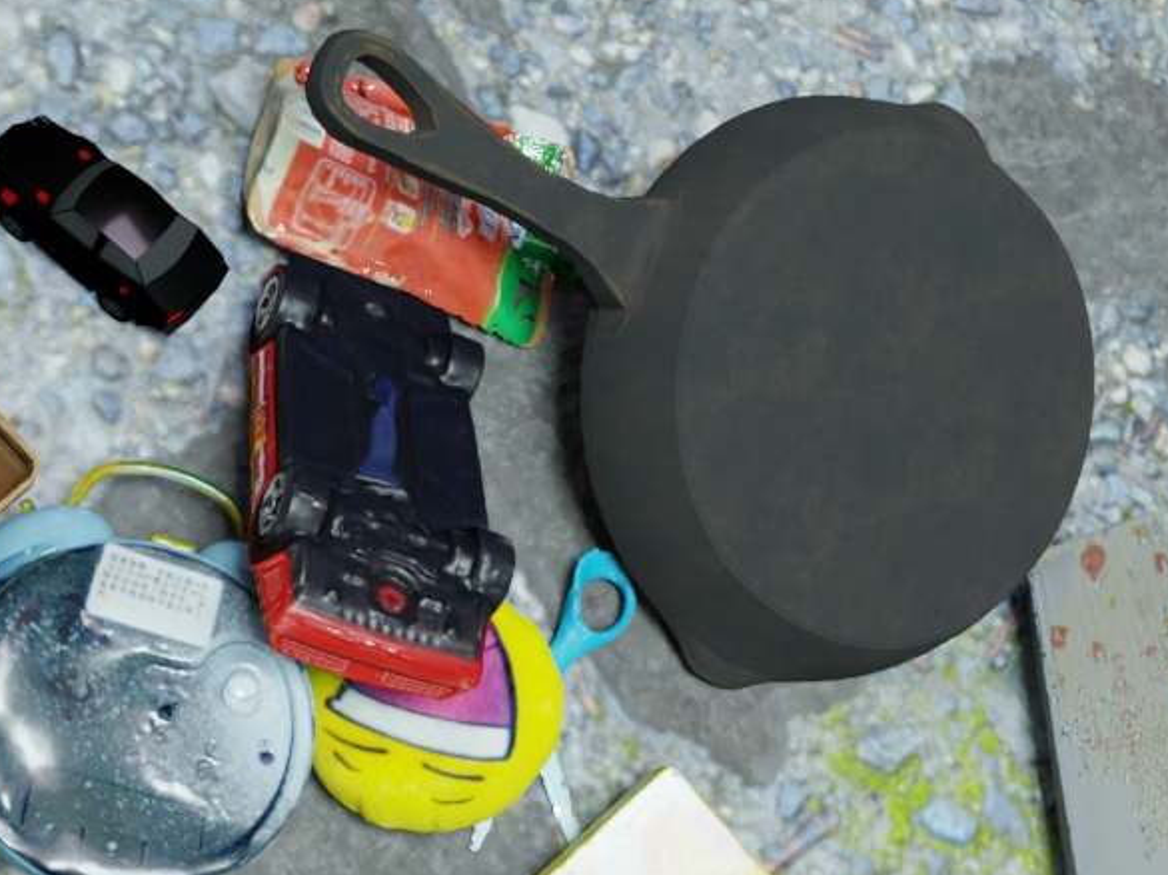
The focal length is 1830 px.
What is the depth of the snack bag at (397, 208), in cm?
70.7
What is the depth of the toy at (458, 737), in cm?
64.5
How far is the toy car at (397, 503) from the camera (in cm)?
63.0
